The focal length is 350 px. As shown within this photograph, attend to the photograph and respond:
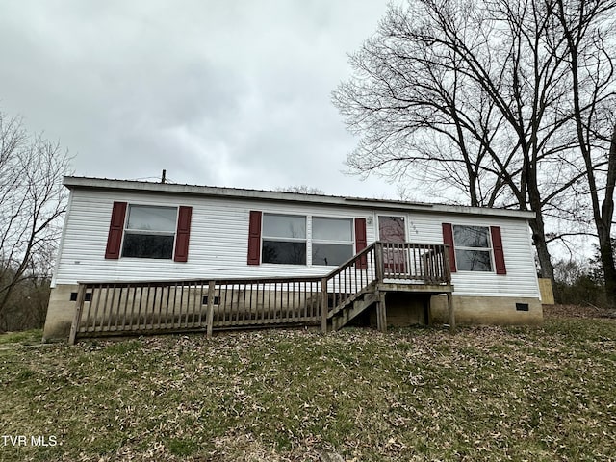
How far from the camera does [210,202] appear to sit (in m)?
9.10

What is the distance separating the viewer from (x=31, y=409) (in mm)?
4703

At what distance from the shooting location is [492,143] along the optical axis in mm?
18875

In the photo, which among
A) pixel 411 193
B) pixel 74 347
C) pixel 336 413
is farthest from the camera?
pixel 411 193

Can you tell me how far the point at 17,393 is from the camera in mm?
5074

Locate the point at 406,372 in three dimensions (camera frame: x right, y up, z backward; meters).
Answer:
(1.66, -2.37, -5.82)

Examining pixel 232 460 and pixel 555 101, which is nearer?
pixel 232 460

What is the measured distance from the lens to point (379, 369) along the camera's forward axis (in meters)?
5.86

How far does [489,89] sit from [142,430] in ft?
60.5

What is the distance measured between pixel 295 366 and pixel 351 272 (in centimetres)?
373

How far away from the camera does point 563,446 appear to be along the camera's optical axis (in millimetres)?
4180

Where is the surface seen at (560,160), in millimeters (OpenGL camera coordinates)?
(11409, 3194, -15648)

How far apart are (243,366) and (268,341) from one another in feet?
3.83

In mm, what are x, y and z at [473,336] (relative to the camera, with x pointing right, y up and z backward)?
(3809, -2432, -7996)

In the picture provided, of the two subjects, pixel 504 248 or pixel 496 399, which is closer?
pixel 496 399

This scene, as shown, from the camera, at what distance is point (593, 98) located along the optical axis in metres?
14.6

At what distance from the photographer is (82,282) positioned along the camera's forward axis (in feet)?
23.5

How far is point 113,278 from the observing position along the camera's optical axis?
8.20 meters

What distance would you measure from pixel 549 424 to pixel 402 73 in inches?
642

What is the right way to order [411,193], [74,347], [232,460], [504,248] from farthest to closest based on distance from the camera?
1. [411,193]
2. [504,248]
3. [74,347]
4. [232,460]

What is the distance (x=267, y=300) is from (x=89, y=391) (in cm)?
410

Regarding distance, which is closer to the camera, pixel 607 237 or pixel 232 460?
pixel 232 460

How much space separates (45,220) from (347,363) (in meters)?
15.4
